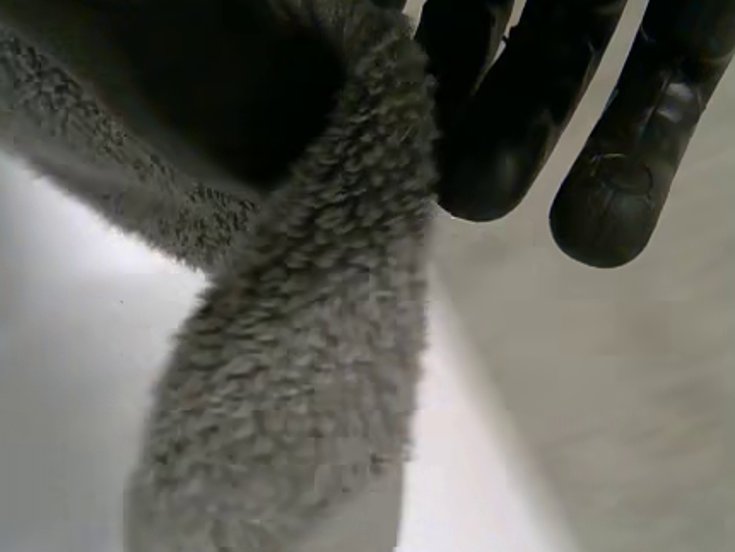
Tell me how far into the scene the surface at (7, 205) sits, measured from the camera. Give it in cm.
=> 27.7
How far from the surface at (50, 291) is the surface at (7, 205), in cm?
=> 3.9
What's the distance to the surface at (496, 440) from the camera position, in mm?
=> 555
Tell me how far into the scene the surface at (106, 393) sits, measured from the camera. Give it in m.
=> 0.275
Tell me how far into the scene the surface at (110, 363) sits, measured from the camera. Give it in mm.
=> 282
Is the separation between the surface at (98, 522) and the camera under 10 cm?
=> no
